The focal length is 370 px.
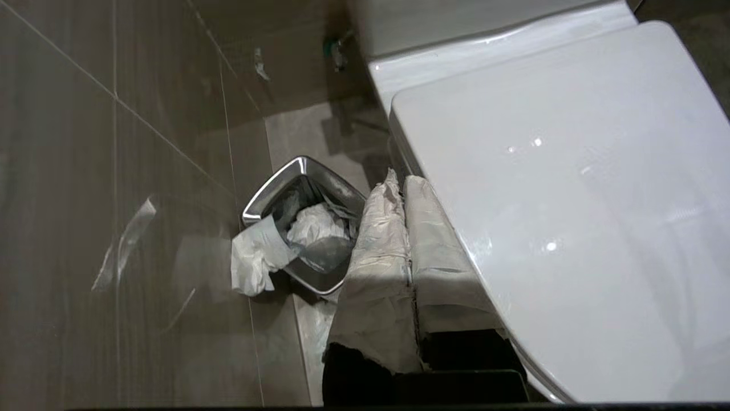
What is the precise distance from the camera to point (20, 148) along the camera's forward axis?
251 millimetres

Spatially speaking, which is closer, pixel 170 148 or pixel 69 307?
pixel 69 307

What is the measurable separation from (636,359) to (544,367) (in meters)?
0.09

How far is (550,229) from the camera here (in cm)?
41.7

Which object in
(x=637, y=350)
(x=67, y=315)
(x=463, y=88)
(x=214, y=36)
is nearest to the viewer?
(x=67, y=315)

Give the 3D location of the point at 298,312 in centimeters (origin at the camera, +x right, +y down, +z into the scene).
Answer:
(-14.9, 22.8, 81.7)

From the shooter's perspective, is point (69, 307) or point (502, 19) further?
point (502, 19)

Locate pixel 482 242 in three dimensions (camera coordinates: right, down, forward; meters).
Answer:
(0.134, 0.038, 0.420)

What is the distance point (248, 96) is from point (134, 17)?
0.46m

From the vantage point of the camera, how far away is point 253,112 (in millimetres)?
929

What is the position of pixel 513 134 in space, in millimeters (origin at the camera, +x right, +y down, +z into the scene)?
(184, -94, 455)

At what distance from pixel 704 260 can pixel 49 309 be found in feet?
1.97

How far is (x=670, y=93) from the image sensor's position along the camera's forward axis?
459 millimetres

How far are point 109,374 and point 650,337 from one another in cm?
50.1

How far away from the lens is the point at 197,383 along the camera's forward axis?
1.258ft

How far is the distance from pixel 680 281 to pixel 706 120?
0.21m

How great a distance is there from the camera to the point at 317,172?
0.64m

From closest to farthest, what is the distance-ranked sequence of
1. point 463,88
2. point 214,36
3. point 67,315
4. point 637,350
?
point 67,315
point 637,350
point 463,88
point 214,36

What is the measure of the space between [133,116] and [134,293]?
198 mm

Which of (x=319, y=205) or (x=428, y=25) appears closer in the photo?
(x=428, y=25)

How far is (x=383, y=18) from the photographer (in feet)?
1.52

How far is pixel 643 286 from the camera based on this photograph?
392 millimetres

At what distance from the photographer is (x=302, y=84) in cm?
90.9
